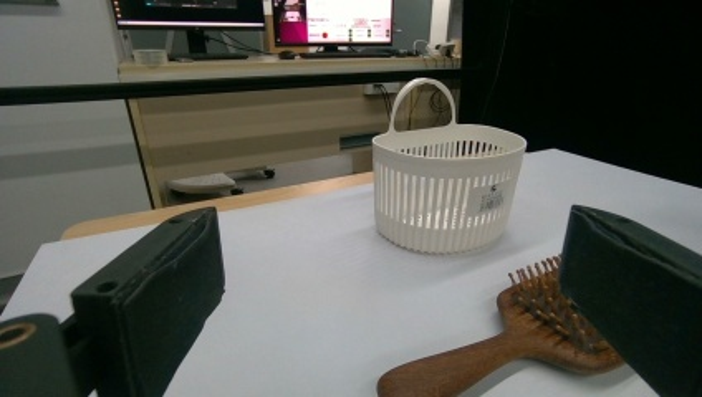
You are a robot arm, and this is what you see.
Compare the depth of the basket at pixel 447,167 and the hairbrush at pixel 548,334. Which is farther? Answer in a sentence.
Given the basket at pixel 447,167 and the hairbrush at pixel 548,334, the farther one from the lens is the basket.
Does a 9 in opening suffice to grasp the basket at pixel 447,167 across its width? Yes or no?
Yes.
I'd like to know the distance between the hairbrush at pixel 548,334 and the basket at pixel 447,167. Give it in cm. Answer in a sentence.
The vector from the hairbrush at pixel 548,334 to the basket at pixel 447,167 has a length of 14.6 cm.
